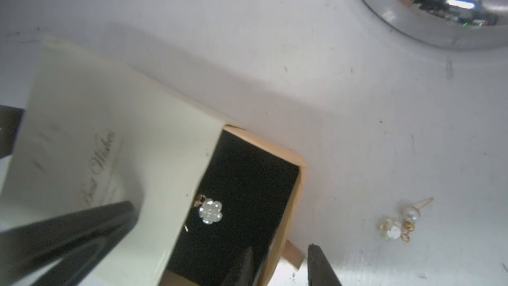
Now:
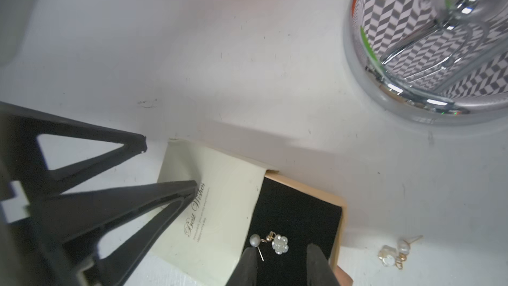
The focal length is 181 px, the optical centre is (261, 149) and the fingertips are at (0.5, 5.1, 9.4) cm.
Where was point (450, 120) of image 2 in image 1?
[476, 38]
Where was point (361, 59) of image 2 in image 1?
out of view
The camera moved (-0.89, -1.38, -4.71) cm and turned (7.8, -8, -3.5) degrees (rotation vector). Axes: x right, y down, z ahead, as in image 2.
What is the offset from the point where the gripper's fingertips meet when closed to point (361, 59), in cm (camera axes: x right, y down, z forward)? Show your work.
Match in image 1: out of view, so can't triangulate
Estimated depth: about 13.7 cm
Right of the camera: about 7.6 cm
Down from the camera: about -6.3 cm
From the fingertips = (right, down, depth) - fingertips = (7.6, -6.3, 13.7) - (0.5, 5.1, 9.4) = (7.1, -11.4, 4.3) cm
Between the fingers? no
